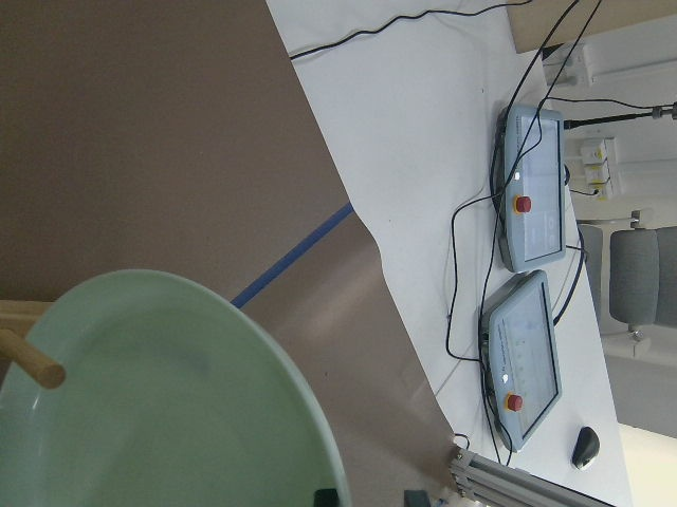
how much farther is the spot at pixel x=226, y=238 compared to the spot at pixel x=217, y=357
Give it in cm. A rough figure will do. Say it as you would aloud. seventeen centimetres
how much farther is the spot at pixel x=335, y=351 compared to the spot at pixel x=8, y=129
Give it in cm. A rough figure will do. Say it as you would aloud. nineteen centimetres
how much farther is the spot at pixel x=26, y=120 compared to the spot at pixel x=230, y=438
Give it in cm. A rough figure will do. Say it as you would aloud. eight centimetres
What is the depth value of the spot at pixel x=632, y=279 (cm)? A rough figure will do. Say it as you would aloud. two hundred fifteen centimetres
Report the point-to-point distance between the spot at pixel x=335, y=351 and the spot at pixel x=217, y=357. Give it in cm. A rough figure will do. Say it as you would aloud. twenty-seven centimetres
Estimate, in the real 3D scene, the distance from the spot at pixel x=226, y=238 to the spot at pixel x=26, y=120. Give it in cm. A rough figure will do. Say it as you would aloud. fifteen centimetres
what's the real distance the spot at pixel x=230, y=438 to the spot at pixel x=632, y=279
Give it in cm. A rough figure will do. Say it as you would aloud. two hundred thirty-six centimetres
